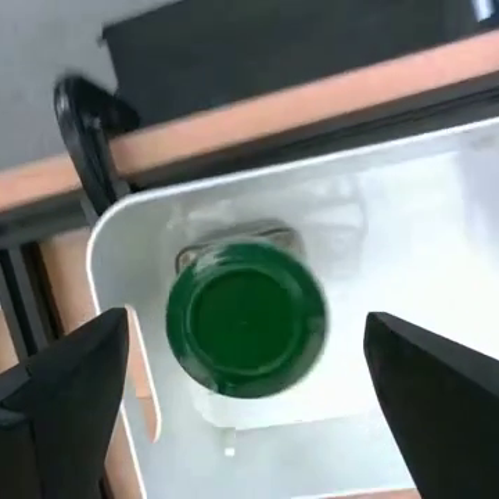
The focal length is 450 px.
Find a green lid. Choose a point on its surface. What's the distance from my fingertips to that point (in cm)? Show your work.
Where the fingertips would meet: at (237, 332), depth: about 11.0 cm
Green lid: at (244, 305), depth: about 12.3 cm
Ahead = object depth - fingertip depth = 12.3 - 11.0 = 1.3 cm
Right of the fingertips: about 0.3 cm
Down from the fingertips: about -0.5 cm
Straight-line distance = sqrt(ahead^2 + right^2 + down^2) = sqrt(1.3^2 + 0.3^2 + (-0.5)^2) = 1.4 cm
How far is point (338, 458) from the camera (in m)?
0.203
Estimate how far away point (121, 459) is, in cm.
25.9
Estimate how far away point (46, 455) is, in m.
0.064
